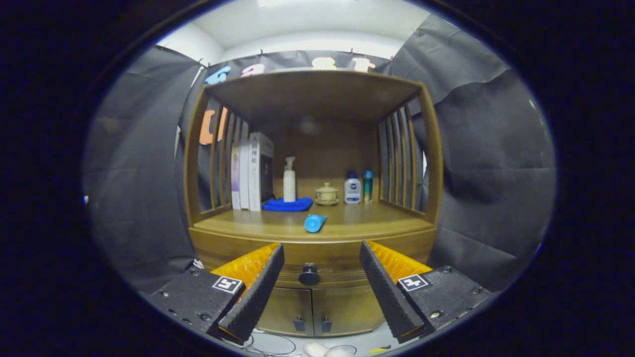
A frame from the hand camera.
The estimated depth of the countertop at x=377, y=218 from the camera is 36.4 cm.
Weighing the surface at x=368, y=167 against the surface at x=250, y=232 for camera distance, the nearer is the surface at x=250, y=232.
Along the camera's viewing axis, the surface at x=204, y=250 is 24.3 cm out.
